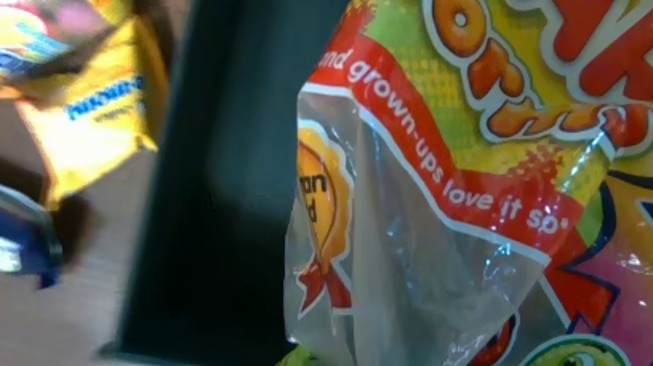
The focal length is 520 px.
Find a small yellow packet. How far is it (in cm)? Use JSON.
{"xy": [92, 111], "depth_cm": 20.5}
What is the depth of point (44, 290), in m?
0.244
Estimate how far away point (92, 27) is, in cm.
20.4
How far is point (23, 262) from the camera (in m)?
0.217
